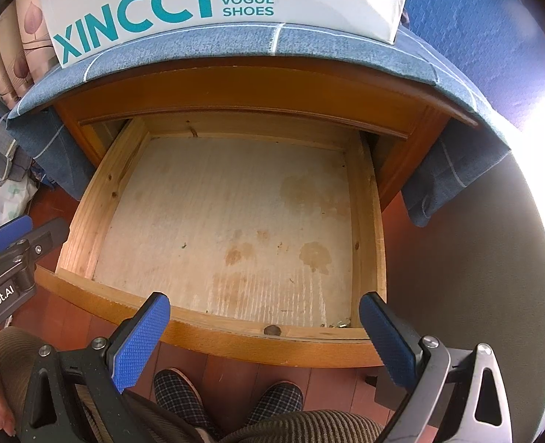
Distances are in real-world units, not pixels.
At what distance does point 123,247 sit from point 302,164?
0.287 m

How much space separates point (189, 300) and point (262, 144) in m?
0.252

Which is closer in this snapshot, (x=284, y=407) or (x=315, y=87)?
(x=315, y=87)

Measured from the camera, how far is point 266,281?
25.4cm

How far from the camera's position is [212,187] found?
1.012 feet

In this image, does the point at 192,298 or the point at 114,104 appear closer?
the point at 114,104

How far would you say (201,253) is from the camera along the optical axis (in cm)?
26.7

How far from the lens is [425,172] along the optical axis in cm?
19.4

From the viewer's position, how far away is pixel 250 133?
33.7 cm

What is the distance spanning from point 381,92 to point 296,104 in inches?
2.71

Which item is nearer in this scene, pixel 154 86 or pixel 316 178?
pixel 154 86

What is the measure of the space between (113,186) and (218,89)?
0.775 feet

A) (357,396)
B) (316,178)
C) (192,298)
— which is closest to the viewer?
(192,298)

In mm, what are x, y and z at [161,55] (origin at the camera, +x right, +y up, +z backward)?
(-54, 83, -79)

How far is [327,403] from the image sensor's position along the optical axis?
39.5 cm

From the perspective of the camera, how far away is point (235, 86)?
0.152 metres

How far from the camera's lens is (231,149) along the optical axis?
0.340 meters

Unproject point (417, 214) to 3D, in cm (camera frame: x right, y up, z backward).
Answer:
(17.1, 0.9, -22.7)

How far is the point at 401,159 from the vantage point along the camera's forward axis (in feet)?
0.658

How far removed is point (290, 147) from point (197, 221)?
183 millimetres

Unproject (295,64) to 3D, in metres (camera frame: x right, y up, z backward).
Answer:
(0.013, 0.084, -0.100)

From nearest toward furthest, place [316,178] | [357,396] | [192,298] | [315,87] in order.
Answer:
[315,87], [192,298], [316,178], [357,396]

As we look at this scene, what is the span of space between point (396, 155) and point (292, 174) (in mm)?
155
